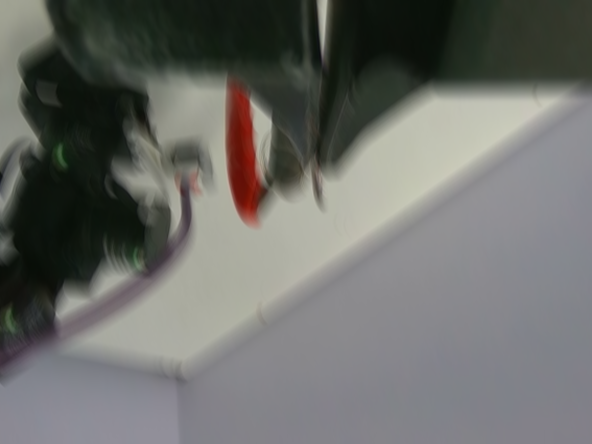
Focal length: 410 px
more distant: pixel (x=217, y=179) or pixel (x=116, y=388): pixel (x=116, y=388)
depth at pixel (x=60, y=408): 77.0 cm
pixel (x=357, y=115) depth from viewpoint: 9.3 cm
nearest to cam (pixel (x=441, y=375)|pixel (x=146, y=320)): pixel (x=441, y=375)
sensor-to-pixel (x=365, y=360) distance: 68.9 cm
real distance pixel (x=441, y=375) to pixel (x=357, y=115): 59.5 cm
